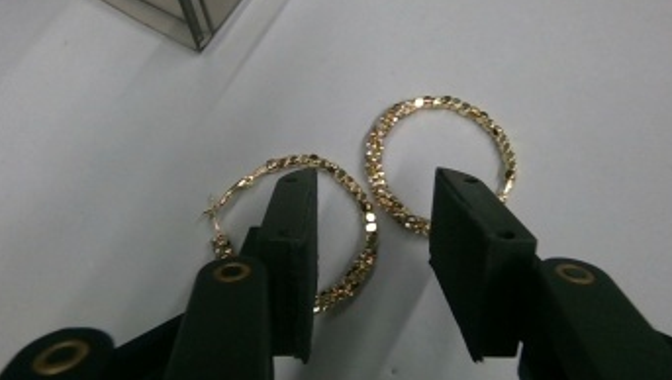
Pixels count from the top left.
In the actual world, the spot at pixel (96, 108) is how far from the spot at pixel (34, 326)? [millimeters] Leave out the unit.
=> 63
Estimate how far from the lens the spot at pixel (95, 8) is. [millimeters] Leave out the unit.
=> 136
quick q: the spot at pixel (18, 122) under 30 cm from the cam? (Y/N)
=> Y
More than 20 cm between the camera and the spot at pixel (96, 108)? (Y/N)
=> N
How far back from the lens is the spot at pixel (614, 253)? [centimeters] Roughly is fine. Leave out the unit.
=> 12
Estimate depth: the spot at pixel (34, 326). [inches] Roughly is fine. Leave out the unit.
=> 4
